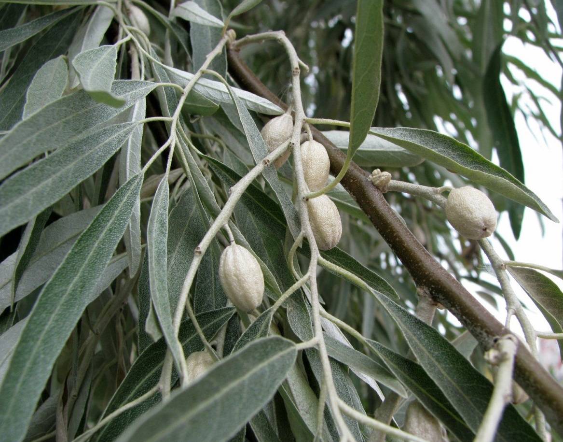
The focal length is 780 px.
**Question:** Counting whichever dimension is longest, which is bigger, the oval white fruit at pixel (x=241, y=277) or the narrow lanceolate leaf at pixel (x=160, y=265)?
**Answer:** The narrow lanceolate leaf, I'd say.

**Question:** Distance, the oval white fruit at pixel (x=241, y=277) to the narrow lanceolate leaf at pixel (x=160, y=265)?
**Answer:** About 0.8 inches, straight-line.

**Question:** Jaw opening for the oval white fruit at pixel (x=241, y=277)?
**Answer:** Looks like 0.4 inches.

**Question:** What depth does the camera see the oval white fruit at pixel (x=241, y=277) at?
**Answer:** Approximately 7.4 inches.

